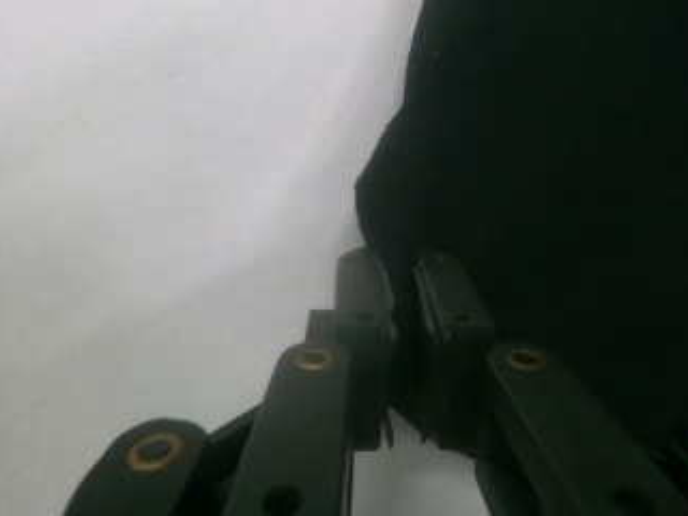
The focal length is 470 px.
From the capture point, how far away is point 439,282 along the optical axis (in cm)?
9.3

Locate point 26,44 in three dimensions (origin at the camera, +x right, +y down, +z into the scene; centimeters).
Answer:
(-9.0, -6.1, 13.2)

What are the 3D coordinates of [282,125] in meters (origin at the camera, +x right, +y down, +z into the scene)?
(-0.018, -0.039, 0.137)

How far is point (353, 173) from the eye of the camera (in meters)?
0.128

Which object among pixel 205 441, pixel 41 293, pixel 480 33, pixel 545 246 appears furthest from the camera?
pixel 480 33

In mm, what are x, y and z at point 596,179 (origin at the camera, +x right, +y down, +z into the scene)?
(80, -25, 146)

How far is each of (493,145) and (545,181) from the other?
19 millimetres

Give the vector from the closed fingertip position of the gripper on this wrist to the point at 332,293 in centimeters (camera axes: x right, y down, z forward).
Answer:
(-1.4, 0.2, 0.8)

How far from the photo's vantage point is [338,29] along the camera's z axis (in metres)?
0.153

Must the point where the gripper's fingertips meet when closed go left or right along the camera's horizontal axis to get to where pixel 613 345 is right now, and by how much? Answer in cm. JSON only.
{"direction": "right", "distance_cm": 6.4}

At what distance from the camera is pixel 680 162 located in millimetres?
156

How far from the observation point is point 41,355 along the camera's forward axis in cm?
10.6

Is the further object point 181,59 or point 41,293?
point 181,59

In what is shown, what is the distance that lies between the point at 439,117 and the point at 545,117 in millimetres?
42

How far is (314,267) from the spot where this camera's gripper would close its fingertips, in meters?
0.022

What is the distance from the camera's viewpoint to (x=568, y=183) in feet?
0.467

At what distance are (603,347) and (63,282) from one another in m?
0.141

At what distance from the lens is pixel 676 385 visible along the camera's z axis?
12.4 centimetres

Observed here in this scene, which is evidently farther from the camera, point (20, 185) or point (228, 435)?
point (20, 185)

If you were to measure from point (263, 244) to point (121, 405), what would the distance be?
0.050 metres

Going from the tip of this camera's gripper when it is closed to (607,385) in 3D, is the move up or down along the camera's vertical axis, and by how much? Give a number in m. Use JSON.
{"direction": "down", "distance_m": 0.027}

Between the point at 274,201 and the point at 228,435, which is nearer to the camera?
the point at 228,435

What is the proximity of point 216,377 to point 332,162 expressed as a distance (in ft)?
0.220

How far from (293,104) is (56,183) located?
6.8 cm

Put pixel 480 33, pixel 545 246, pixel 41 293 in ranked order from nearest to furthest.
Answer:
pixel 41 293 < pixel 545 246 < pixel 480 33

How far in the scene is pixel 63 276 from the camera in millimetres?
112

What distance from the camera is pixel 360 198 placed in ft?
0.397
